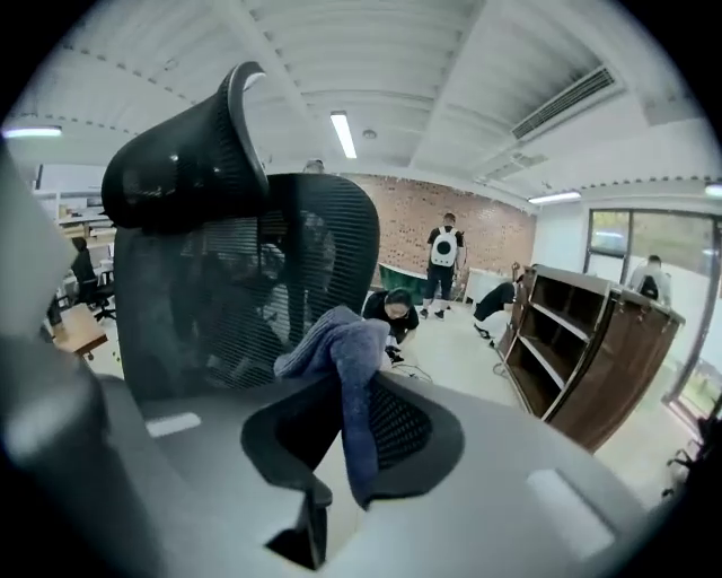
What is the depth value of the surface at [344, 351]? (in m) About 0.091 m.
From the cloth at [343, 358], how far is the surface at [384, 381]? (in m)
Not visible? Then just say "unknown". It comes to 0.026 m.
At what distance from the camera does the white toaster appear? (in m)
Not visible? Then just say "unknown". unknown
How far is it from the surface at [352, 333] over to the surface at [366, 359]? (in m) 0.017 m
